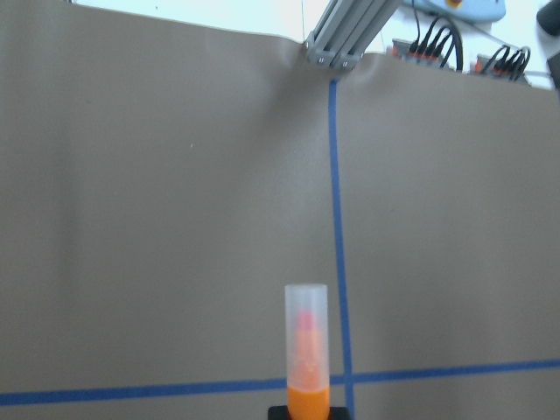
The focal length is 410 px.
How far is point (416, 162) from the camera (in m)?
0.53
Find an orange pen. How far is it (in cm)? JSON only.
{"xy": [306, 299], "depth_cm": 16.4}
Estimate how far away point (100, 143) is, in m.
0.42
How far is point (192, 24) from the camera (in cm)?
48.3
